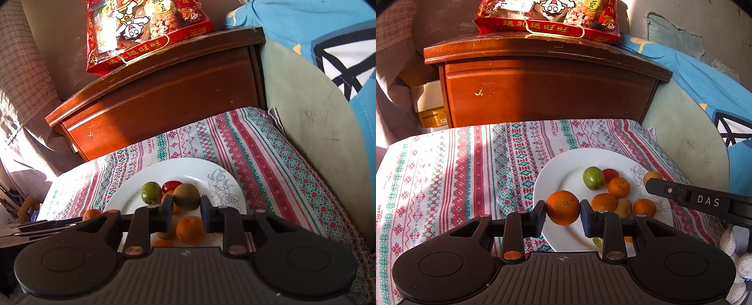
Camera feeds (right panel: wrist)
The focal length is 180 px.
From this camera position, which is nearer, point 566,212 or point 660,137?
point 566,212

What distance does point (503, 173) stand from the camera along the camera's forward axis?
241 millimetres

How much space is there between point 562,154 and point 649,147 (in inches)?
8.10

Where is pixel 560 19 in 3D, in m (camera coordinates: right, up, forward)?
(-0.011, 0.375, 0.348)

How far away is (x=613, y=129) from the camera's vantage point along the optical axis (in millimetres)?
371

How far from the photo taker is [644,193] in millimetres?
254

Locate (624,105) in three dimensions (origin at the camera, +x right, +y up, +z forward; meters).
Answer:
(0.137, 0.129, 0.369)

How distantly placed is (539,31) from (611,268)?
53.1 centimetres

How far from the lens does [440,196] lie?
192mm

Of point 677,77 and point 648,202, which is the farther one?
point 677,77

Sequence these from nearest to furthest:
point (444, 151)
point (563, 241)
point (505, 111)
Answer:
point (563, 241) → point (444, 151) → point (505, 111)

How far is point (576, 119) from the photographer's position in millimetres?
361

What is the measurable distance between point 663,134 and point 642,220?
1.170 ft

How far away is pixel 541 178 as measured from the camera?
22.9 cm

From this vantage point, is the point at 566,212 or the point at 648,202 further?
the point at 648,202

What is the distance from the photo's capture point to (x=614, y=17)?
349 mm

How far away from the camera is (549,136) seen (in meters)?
0.32

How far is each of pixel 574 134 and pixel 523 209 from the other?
0.18 meters

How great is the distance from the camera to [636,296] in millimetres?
38

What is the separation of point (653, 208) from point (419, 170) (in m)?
0.35

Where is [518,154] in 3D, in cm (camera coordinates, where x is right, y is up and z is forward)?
(-7.2, 1.2, 26.8)

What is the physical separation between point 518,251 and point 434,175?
9.07 inches

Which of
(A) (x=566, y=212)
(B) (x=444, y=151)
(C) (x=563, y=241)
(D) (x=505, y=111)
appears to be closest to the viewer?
(A) (x=566, y=212)
